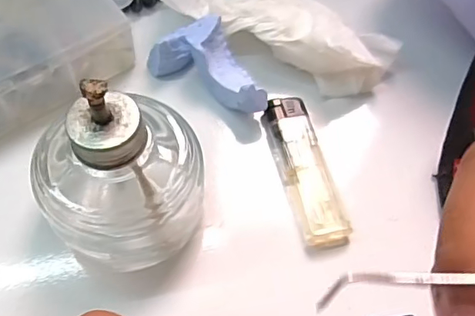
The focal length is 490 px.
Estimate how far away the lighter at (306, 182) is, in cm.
25.1
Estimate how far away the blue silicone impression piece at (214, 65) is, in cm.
26.8
